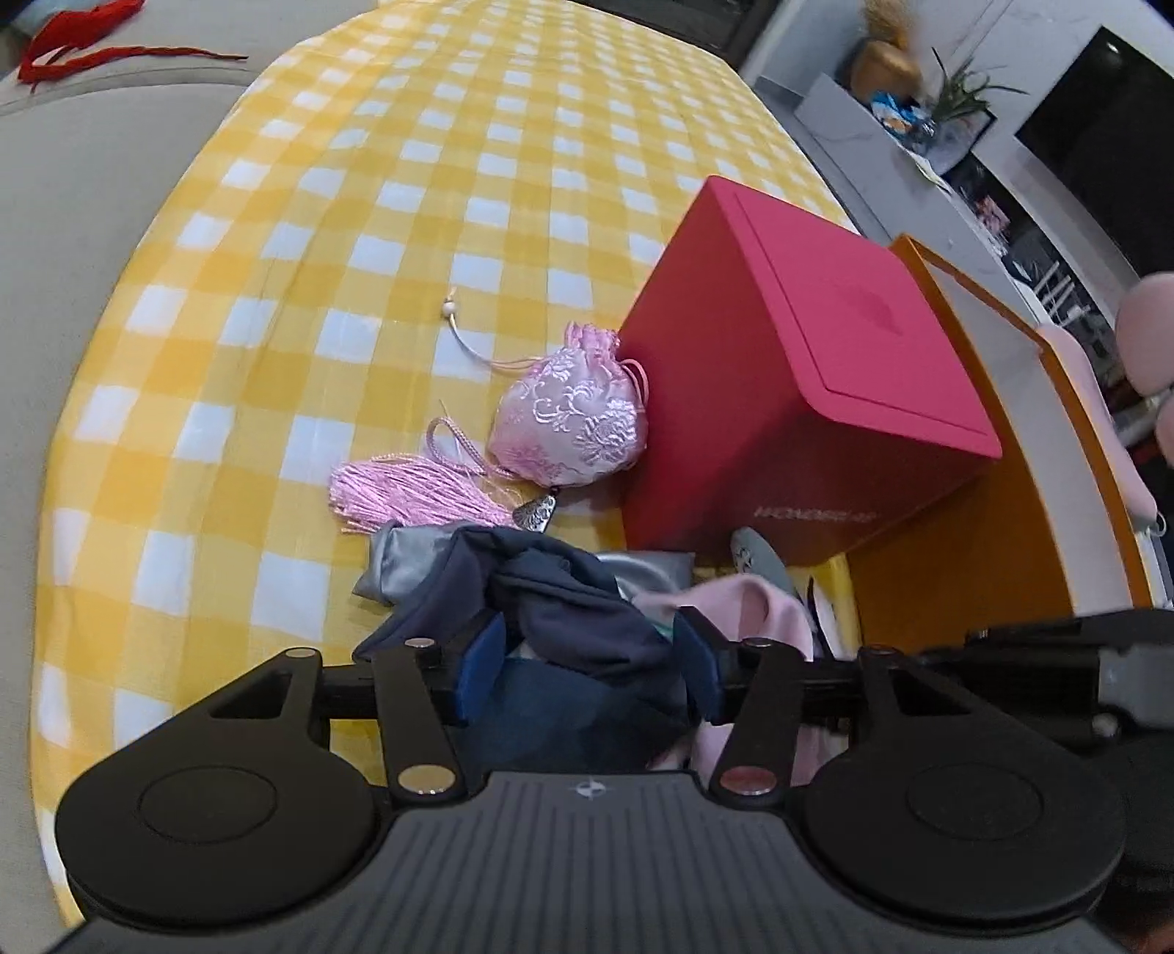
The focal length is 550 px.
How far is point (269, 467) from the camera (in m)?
0.187
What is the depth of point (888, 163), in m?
1.581
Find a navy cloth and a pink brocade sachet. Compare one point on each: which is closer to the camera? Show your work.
Navy cloth: at (579, 595), depth ≈ 15.3 cm
Pink brocade sachet: at (573, 418), depth ≈ 20.2 cm
Comparison: 15.3 < 20.2
Closer to the camera: navy cloth
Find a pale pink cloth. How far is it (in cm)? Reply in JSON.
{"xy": [748, 601], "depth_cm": 15.8}
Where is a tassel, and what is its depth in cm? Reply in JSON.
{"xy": [412, 500], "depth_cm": 20.0}
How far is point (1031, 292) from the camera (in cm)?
119.3
